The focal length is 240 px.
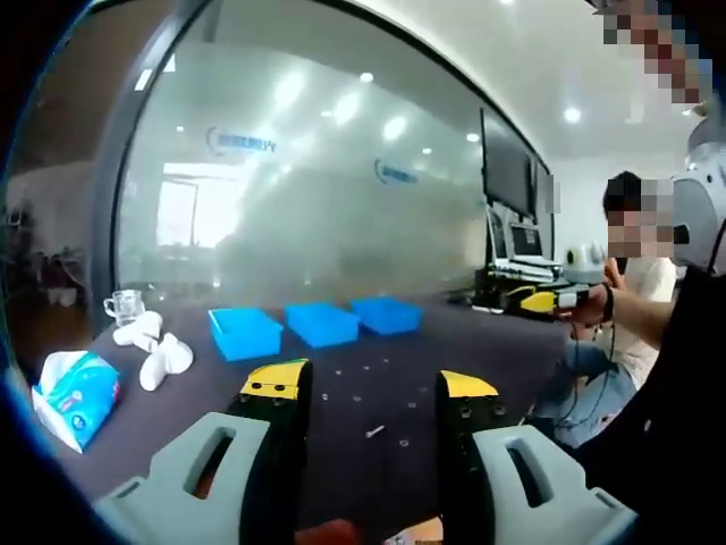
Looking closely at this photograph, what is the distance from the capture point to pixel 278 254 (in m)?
0.731

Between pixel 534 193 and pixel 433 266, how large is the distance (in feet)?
2.440

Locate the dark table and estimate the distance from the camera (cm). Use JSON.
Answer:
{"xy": [398, 352], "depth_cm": 45.0}

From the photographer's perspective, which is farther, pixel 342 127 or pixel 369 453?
pixel 342 127

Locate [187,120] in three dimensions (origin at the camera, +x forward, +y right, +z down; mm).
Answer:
(493, -576, -456)

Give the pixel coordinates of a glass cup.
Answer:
(124,303)

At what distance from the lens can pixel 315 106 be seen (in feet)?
2.435

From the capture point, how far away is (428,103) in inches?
42.81

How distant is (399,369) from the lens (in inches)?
14.84

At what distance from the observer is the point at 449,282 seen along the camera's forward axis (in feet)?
4.121

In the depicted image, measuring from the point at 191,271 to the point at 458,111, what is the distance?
1.657 metres

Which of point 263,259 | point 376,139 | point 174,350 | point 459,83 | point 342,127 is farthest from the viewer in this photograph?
point 459,83

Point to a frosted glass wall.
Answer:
(340, 206)

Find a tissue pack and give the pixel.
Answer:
[78,392]

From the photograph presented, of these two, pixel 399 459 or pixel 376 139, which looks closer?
pixel 399 459

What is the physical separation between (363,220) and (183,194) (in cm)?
65.0

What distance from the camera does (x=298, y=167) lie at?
74.1 centimetres

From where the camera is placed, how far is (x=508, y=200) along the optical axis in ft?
2.868

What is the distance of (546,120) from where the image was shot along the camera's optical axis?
1.732m

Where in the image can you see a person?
(636,295)

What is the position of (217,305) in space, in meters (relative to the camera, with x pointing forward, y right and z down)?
(0.624, -0.466, 0.125)

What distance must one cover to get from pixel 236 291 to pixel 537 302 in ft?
2.477
